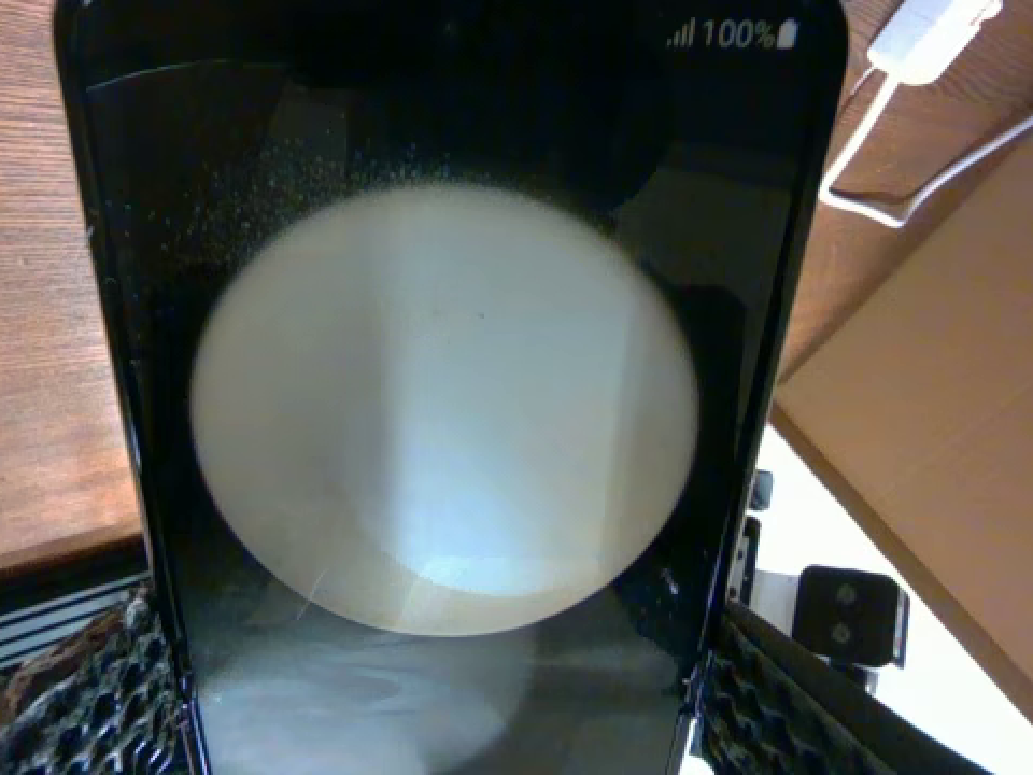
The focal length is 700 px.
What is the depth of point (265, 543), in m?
0.080
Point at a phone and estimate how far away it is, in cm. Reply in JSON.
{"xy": [638, 110], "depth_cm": 6.3}
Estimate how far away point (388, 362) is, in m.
0.071
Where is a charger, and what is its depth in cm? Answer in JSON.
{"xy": [907, 54], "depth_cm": 39.4}
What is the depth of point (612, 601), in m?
0.083
